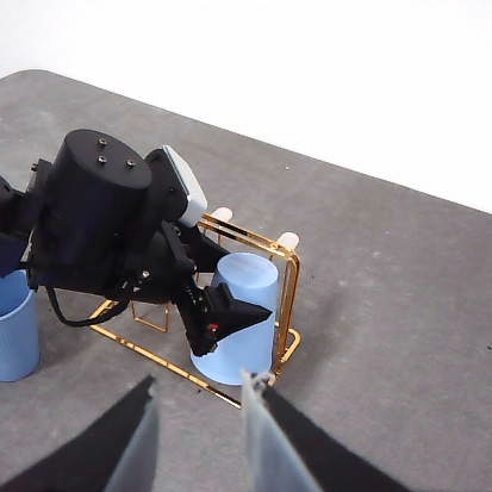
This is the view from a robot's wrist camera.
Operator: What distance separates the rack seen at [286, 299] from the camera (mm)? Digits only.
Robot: 522
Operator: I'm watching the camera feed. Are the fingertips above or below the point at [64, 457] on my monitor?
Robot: above
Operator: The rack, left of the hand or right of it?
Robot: right
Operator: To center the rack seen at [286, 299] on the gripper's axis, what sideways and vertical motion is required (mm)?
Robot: right: 76, down: 131
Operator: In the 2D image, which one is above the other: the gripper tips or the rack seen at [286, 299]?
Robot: the rack seen at [286, 299]
